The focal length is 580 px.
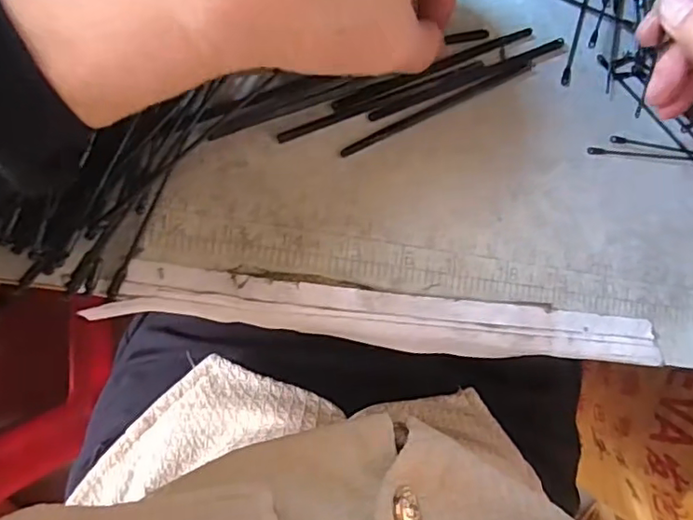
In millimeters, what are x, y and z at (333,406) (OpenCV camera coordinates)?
(-7, 87, 346)

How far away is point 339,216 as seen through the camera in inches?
10.16

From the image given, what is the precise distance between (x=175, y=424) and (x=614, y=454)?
1.765 ft

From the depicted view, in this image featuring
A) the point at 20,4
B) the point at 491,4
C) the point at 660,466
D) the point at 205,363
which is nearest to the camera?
the point at 20,4

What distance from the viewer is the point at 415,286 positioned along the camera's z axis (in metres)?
0.262

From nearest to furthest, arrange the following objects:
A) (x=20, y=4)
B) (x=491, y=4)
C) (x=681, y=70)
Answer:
(x=20, y=4)
(x=681, y=70)
(x=491, y=4)

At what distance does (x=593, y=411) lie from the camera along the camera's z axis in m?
0.693

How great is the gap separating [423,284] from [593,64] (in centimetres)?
13.4

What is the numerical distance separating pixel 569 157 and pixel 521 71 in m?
0.046

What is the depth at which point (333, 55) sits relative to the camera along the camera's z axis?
0.186 m

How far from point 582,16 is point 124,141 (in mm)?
214

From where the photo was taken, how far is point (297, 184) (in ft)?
0.839

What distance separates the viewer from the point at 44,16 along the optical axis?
16.4 centimetres

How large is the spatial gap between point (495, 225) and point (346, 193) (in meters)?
0.071

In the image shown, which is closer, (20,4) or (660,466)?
(20,4)

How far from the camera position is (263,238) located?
255 mm

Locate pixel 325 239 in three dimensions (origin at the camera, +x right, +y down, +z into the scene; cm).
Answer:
(-0.9, -0.9, 25.8)

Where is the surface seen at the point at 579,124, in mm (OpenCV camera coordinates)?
(111, -65, 269)

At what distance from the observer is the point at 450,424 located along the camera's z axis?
36.3 centimetres

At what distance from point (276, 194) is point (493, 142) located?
10.2 cm

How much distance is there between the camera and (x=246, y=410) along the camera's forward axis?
1.125 ft

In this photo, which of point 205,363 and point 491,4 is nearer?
point 491,4

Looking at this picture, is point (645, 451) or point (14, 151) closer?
point (14, 151)
